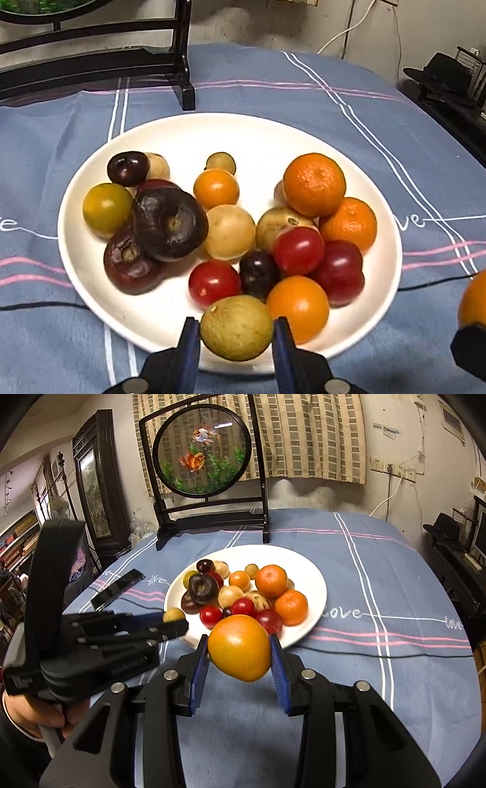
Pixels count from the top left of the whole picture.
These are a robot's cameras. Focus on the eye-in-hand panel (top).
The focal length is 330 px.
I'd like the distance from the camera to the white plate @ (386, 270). 8 inches
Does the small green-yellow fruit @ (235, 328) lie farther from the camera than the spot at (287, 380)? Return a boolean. True
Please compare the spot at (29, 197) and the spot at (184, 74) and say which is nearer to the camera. The spot at (29, 197)
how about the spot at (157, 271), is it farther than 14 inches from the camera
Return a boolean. False
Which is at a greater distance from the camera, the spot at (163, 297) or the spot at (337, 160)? The spot at (337, 160)
